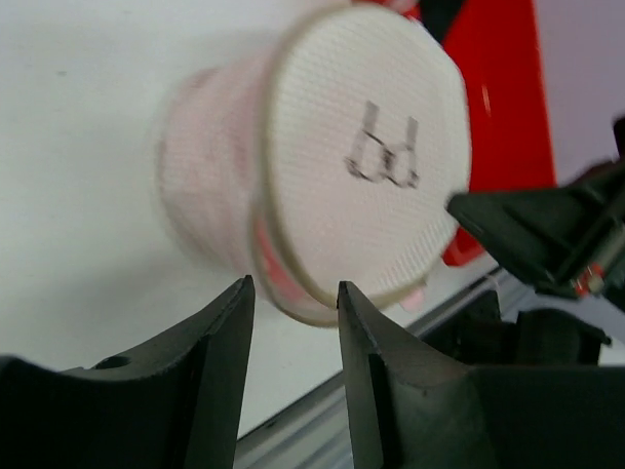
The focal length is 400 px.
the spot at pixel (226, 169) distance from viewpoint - 20.9 cm.
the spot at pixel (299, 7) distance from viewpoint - 35.8 cm.
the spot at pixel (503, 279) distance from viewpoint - 59.9 cm.
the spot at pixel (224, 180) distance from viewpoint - 21.1 cm.
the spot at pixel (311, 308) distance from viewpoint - 21.5 cm.
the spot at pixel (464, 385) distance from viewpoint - 3.6 cm.
